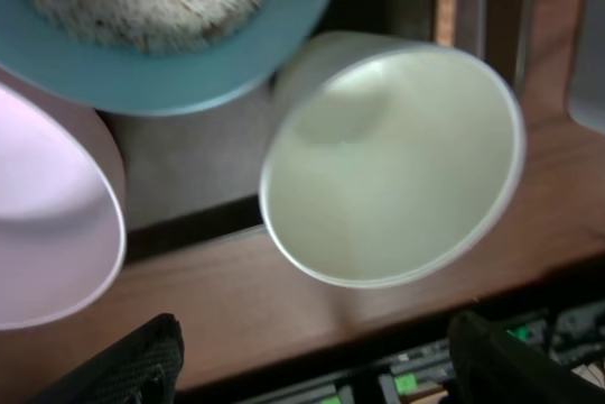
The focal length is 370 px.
Moving left or right — which one takes the gripper toward the rice at [159, 26]?
Answer:
Left
In image terms, is the needed movement of the light blue bowl at [124, 82] to the left or to the right to align it with the gripper?
Answer:
Right
